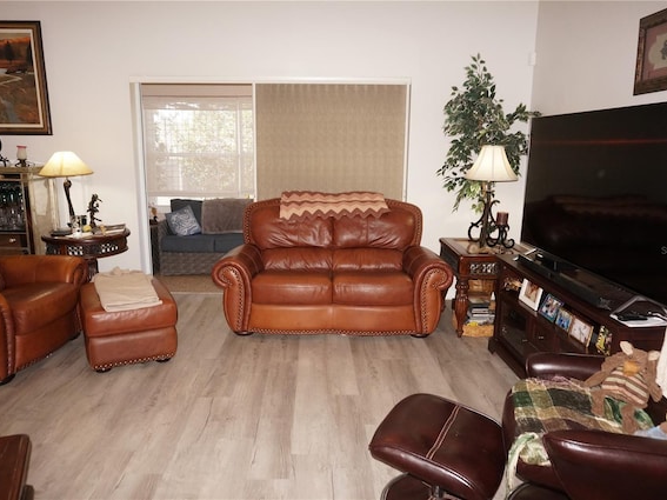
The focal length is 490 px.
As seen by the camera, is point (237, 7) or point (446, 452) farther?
point (237, 7)

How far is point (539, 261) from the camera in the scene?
312 centimetres

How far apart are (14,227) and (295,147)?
2.68 metres

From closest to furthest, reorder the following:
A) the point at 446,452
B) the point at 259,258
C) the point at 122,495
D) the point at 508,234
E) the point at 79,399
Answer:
the point at 446,452
the point at 122,495
the point at 79,399
the point at 259,258
the point at 508,234

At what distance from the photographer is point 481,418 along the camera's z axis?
199 centimetres

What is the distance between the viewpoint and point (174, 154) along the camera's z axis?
267 inches

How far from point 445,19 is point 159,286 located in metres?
3.40

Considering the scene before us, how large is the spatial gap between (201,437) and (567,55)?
12.4ft

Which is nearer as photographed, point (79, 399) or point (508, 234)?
point (79, 399)

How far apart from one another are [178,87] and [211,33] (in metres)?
2.33

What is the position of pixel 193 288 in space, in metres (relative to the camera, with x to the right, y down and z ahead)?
(-1.49, 0.41, 5.18)

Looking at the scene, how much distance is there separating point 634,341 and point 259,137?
362cm

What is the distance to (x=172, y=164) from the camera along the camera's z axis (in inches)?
267

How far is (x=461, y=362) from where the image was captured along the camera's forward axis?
3422mm

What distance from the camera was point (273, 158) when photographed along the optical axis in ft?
15.8

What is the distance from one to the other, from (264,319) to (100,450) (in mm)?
1552

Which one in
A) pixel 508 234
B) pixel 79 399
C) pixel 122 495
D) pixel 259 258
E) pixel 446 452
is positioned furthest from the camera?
pixel 508 234

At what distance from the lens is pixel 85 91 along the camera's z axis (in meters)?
4.60

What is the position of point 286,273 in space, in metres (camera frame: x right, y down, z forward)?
(-0.37, 0.18, 3.84)

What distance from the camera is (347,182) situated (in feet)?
16.0

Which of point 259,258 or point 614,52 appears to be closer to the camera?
point 614,52

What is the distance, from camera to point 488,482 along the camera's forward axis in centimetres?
166

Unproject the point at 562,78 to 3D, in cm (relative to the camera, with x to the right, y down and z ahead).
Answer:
(182, -137, 393)
